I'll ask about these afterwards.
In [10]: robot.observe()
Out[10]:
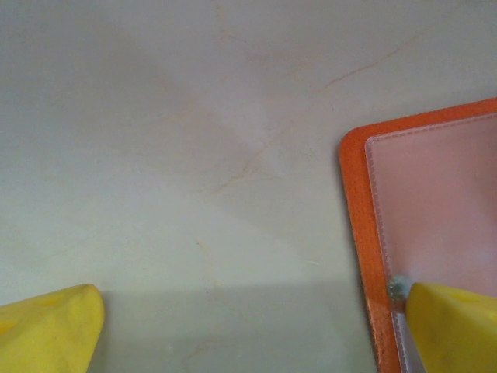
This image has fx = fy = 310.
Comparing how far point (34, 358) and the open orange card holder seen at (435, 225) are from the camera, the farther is the open orange card holder seen at (435, 225).
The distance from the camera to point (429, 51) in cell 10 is 96 millimetres.
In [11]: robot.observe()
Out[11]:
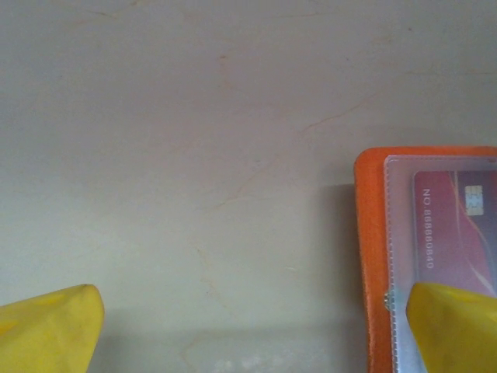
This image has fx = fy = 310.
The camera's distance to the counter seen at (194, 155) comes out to 121 millimetres.
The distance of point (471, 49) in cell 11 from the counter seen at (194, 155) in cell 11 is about 127 millimetres.
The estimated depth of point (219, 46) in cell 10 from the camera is 97 millimetres.
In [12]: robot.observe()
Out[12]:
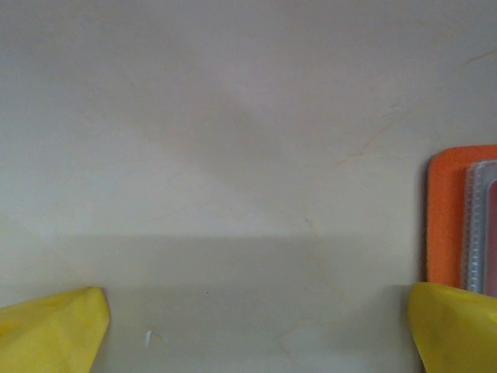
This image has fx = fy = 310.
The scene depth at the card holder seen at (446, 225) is 93 millimetres.
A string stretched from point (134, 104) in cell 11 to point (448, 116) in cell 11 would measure 131 millimetres.
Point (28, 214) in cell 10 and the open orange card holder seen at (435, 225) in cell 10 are 131 millimetres apart.
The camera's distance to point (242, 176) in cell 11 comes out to 122 millimetres.
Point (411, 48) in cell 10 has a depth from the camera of 96 millimetres.
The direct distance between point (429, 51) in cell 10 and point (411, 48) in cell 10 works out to 6 millimetres.
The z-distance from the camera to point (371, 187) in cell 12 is 92 millimetres.
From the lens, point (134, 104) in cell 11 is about 121 millimetres away.
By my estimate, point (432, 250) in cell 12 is 94 millimetres from the camera.
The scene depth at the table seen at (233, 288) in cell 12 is 94 millimetres.
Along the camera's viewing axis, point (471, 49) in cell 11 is 131 millimetres out.
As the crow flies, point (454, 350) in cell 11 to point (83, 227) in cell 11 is 124 millimetres.
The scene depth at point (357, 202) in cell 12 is 92 millimetres.
